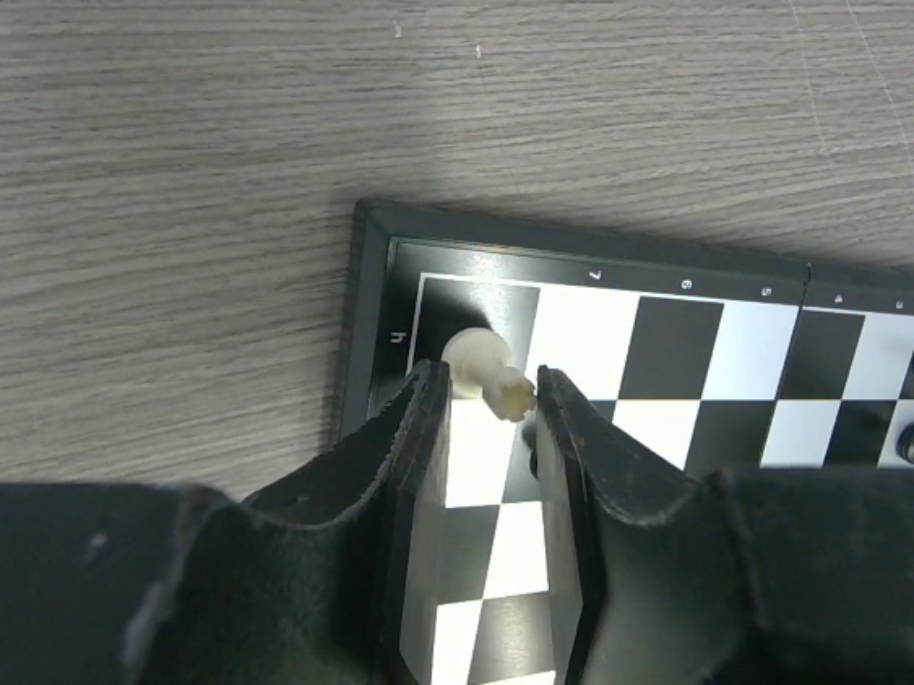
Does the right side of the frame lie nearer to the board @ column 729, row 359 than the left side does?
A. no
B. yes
B.

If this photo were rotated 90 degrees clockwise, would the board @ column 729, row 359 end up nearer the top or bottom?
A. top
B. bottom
B.

